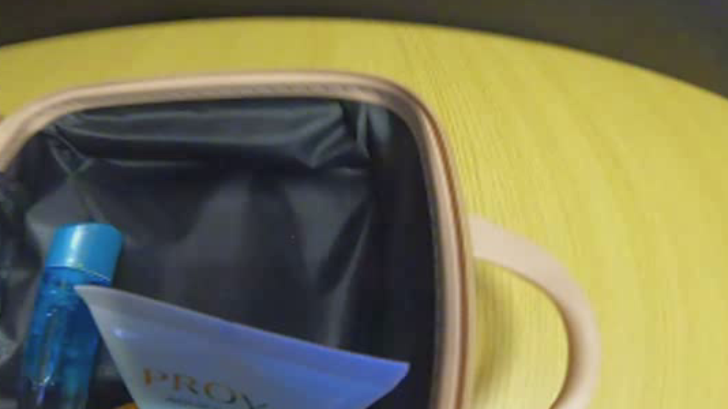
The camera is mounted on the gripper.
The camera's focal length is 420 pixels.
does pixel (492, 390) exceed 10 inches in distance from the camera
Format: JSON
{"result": false}
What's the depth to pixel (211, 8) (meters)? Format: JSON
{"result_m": 0.348}
